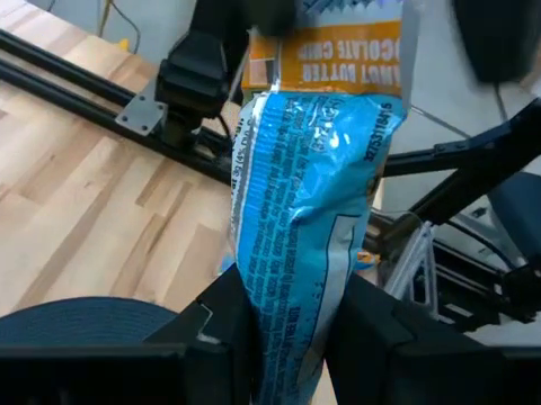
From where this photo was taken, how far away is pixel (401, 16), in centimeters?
6.8
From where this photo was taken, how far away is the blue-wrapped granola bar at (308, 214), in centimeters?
7.2
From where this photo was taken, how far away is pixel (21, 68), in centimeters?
49.8
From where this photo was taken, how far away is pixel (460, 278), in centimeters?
59.7
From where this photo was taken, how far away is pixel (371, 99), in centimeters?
7.1
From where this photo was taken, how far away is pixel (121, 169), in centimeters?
48.6
